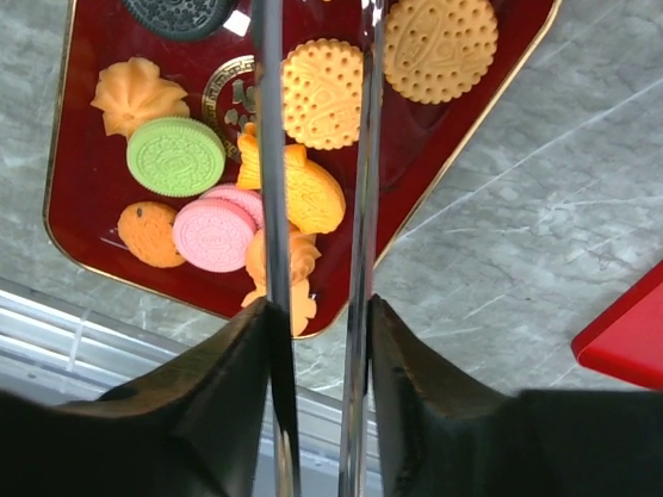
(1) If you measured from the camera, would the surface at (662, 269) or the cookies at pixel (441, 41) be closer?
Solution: The cookies at pixel (441, 41), by the look of it.
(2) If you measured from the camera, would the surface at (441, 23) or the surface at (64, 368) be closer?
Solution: The surface at (441, 23), by the look of it.
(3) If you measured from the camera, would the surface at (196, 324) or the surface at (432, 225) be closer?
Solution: The surface at (432, 225), by the look of it.
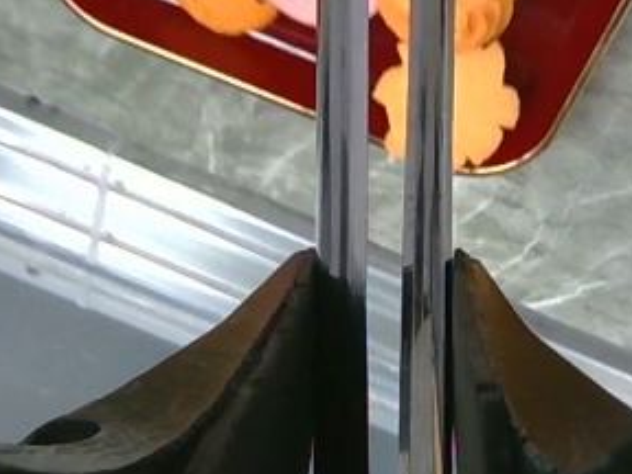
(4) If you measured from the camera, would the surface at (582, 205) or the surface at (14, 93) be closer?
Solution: The surface at (582, 205), by the look of it.
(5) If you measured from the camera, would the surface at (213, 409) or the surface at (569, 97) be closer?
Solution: The surface at (213, 409), by the look of it.
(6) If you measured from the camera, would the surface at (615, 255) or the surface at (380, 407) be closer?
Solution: The surface at (615, 255), by the look of it.
